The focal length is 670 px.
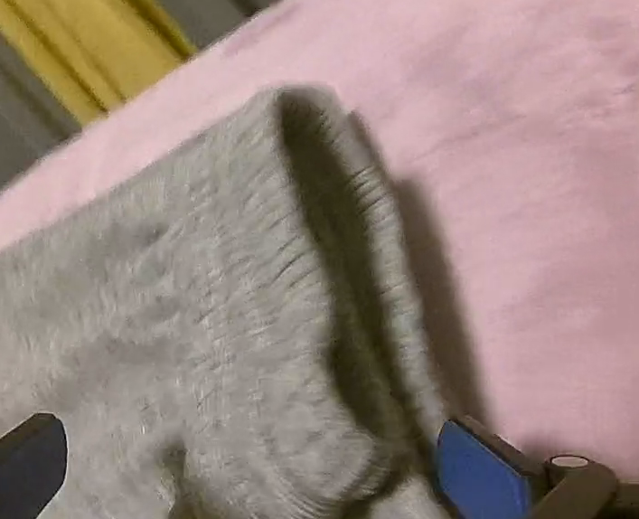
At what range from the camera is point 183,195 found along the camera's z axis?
21.2 centimetres

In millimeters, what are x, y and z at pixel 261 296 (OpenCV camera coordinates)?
(-15, 10, 175)

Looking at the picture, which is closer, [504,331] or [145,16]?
[504,331]

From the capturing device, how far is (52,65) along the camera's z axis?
86.4 centimetres

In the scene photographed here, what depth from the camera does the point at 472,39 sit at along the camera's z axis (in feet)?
1.054

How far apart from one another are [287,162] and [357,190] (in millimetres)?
37

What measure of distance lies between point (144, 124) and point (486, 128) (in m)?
0.278

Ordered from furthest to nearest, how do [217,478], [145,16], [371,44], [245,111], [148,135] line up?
[145,16], [148,135], [371,44], [245,111], [217,478]

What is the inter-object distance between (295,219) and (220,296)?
30mm

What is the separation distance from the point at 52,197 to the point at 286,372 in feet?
1.219

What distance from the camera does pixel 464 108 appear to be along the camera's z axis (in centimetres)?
29.3

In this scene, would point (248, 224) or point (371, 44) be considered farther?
point (371, 44)

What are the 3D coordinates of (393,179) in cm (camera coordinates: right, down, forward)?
(3.2, -3.5, 28.8)

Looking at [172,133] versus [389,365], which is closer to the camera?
[389,365]

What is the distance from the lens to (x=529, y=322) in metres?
0.213

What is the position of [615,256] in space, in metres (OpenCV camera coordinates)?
(0.099, -0.001, 0.209)

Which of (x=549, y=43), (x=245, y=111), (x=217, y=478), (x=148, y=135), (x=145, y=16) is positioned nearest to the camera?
(x=217, y=478)

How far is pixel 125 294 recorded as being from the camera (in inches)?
8.86

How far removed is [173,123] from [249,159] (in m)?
0.261

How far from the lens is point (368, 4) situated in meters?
0.405

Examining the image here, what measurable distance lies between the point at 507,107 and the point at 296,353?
0.173 m

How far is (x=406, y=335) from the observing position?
0.646 feet

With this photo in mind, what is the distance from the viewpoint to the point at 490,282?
231 mm
